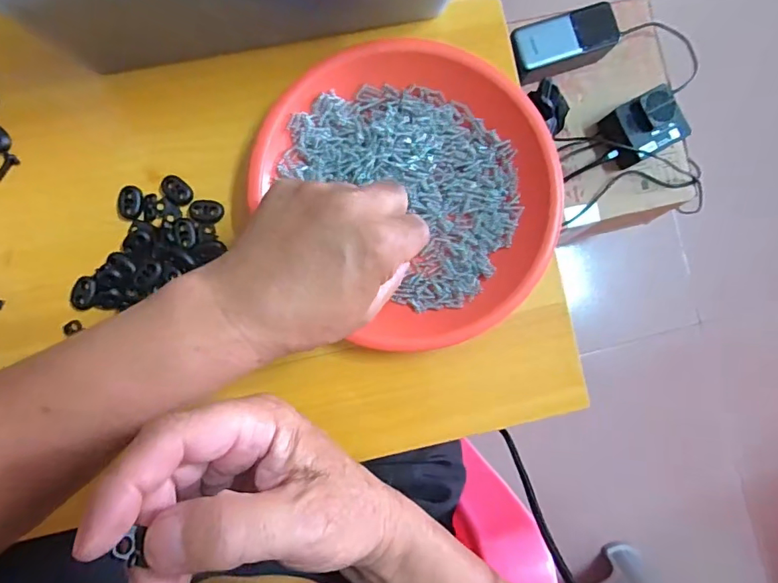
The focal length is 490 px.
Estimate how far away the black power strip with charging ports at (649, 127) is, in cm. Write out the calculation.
Edge pixels: (608, 150), (683, 113)
Physical span ≈ 10.3 cm
Apparent span = √((683 - 608)² + (150 - 113)²) = 84 px
Distance = focal length × physical span / apparent span = 490 × 10.3 / 84 = 60.1 cm
